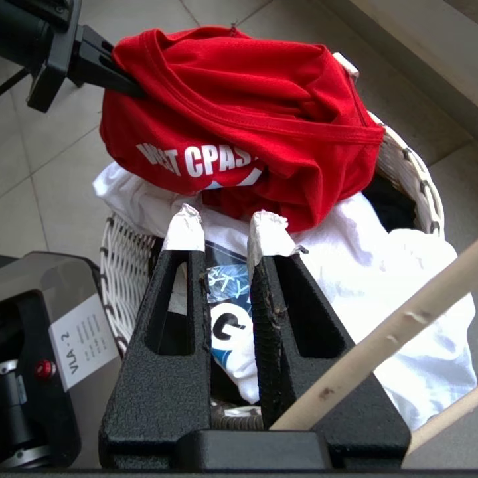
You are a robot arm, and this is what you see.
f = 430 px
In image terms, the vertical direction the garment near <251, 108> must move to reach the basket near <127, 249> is down.
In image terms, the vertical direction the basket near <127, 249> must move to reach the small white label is down.
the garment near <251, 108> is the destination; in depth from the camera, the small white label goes closer
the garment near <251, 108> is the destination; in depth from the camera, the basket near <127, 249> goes closer
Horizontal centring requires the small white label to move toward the right.
